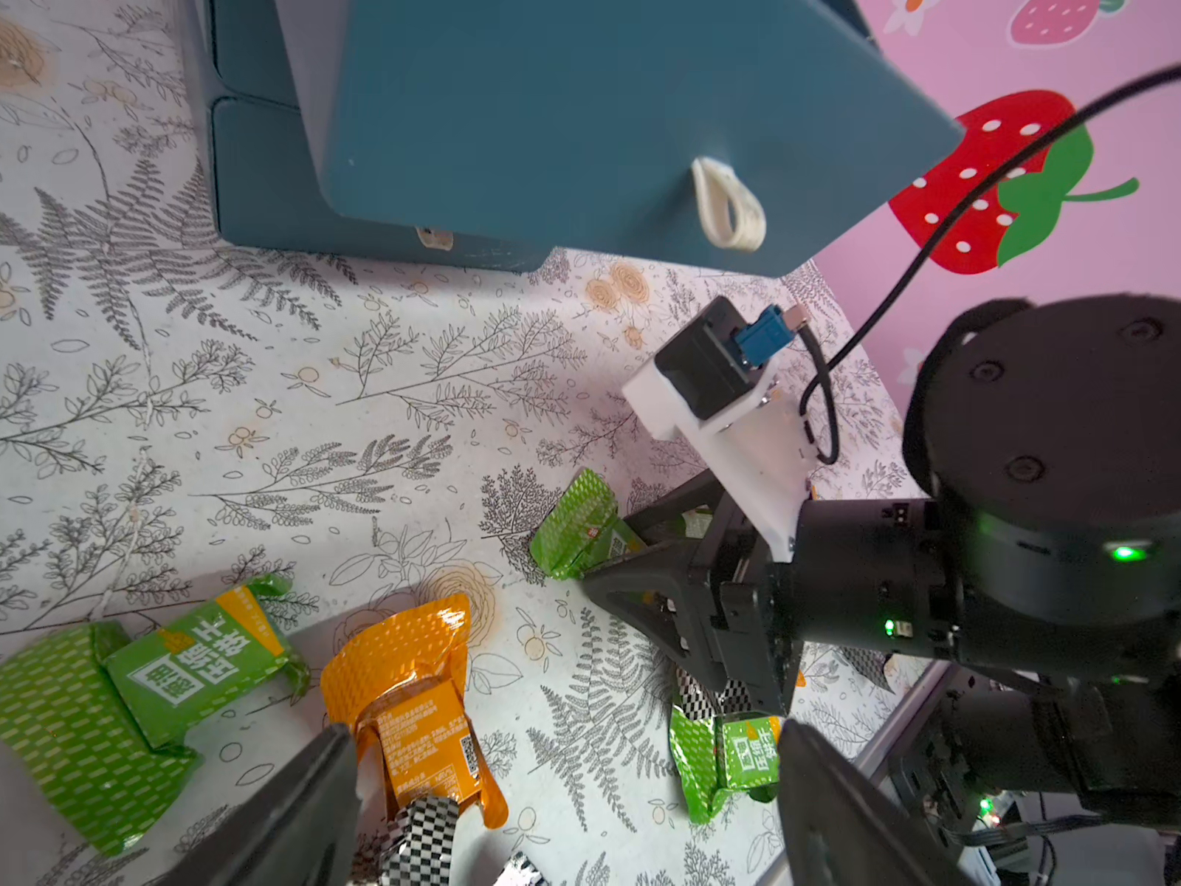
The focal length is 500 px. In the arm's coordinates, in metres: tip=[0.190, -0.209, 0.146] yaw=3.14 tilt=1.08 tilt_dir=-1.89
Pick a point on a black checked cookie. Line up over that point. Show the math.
Black checked cookie: at (422, 836)
Going straight down, the gripper lands at: (417, 753)
Gap right in the picture ≈ 0.004 m
Gap up in the picture ≈ -0.023 m
Picture right, in the arm's axes = (cos(yaw), sin(yaw)) = (cos(3.14), sin(3.14)) = (-1.000, 0.002)
Picture up, in the arm's axes = (-sin(yaw), cos(yaw)) = (-0.002, -1.000)
Move = gap right * picture right + gap up * picture up = 0.004 * (-1.000, 0.002) + (-0.023) * (-0.002, -1.000) = (-0.004, 0.023) m
Target = tip + move = (0.190, -0.209) + (-0.004, 0.023) = (0.186, -0.186) m
Distance to move = sqrt((-0.004)^2 + 0.023^2) = 0.023 m
Already lined up (within 0.02 m)? 0.023 >= 0.02, so no
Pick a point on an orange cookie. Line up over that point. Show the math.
Orange cookie: at (415, 692)
Going straight down, the gripper lands at: (417, 753)
Gap right in the picture ≈ -0.004 m
Gap up in the picture ≈ 0.020 m
Picture right, in the arm's axes = (cos(yaw), sin(yaw)) = (cos(3.14), sin(3.14)) = (-1.000, 0.002)
Picture up, in the arm's axes = (-sin(yaw), cos(yaw)) = (-0.002, -1.000)
Move = gap right * picture right + gap up * picture up = -0.004 * (-1.000, 0.002) + 0.020 * (-0.002, -1.000) = (0.004, -0.020) m
Target = tip + move = (0.190, -0.209) + (0.004, -0.020) = (0.194, -0.229) m
Distance to move = sqrt(0.004^2 + (-0.020)^2) = 0.02040 m
Already lined up (within 0.02 m)? 0.02040 >= 0.02, so no
